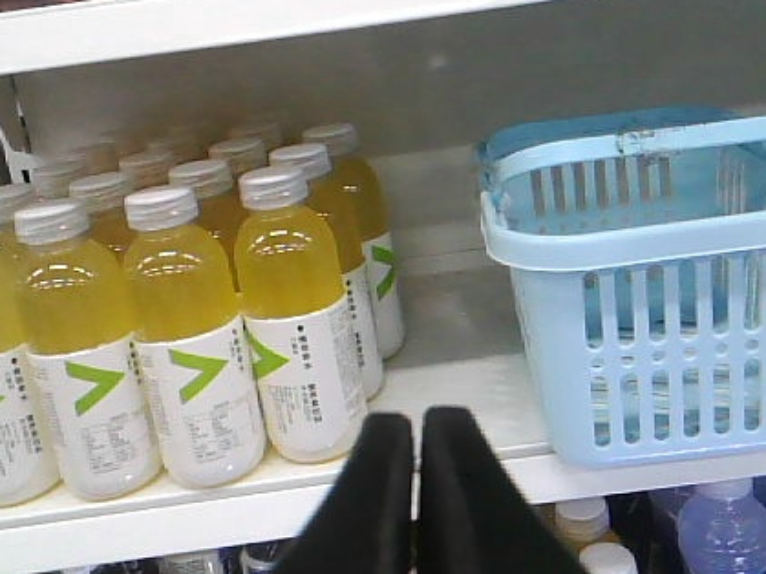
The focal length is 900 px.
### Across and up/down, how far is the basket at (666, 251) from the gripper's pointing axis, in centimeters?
Move 13.1 cm right and 9.6 cm down.

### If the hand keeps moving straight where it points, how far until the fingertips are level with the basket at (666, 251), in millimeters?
314 mm ahead.

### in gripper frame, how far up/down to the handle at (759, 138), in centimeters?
You'd move 4.4 cm down.

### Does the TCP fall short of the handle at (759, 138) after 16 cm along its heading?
Yes

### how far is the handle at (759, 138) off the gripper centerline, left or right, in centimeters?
17.8 cm right, approximately.

